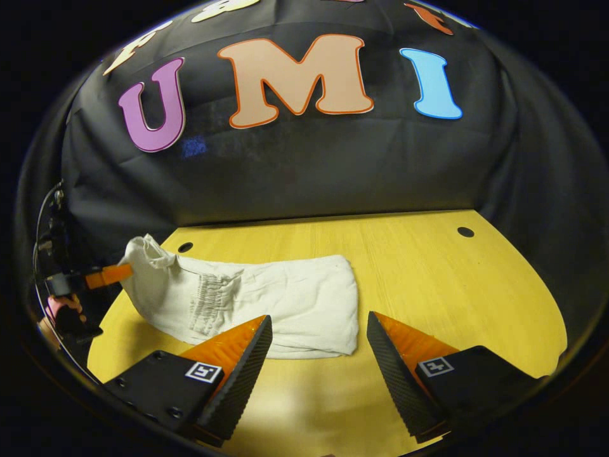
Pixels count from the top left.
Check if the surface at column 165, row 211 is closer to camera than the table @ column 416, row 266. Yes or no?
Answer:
No
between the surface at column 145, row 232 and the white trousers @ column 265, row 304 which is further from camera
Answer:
surface at column 145, row 232
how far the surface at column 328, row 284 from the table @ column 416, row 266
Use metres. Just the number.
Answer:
0.211
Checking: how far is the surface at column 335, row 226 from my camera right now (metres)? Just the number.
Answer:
0.589
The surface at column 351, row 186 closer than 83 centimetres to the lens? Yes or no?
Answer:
Yes
